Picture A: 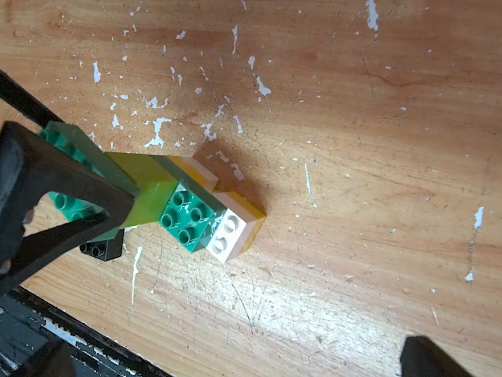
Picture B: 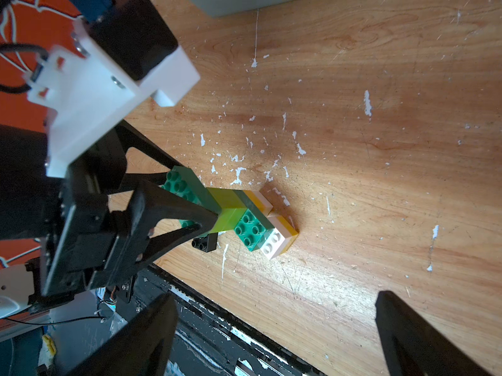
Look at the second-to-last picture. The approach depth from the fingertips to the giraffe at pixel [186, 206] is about 12.6 cm.
